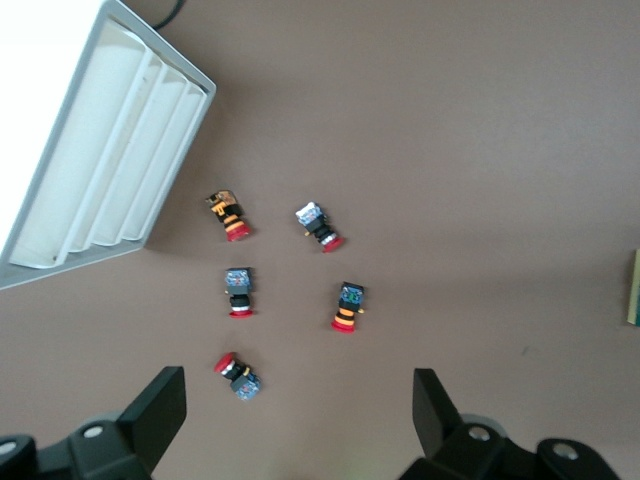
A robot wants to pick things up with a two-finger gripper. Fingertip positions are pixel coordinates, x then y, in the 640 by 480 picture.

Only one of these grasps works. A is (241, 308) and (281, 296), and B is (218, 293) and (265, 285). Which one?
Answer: B

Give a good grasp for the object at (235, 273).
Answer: [[224, 290], [257, 290]]

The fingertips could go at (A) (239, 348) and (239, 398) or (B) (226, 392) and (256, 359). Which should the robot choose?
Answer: B

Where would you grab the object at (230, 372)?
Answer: [[227, 384], [252, 364]]

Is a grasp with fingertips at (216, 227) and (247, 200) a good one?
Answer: Yes

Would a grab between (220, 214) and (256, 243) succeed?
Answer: No

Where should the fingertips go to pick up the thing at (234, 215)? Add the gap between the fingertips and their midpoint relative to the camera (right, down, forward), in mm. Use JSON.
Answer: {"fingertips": [[217, 223], [244, 205]], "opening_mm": 52, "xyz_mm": [-144, -47, 609]}

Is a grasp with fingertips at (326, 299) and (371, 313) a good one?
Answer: Yes

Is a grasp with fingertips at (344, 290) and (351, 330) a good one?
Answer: No

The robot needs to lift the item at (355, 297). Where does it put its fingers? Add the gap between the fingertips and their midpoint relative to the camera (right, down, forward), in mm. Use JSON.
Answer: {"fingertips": [[332, 301], [366, 310]], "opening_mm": 56, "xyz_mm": [42, 99, 623]}

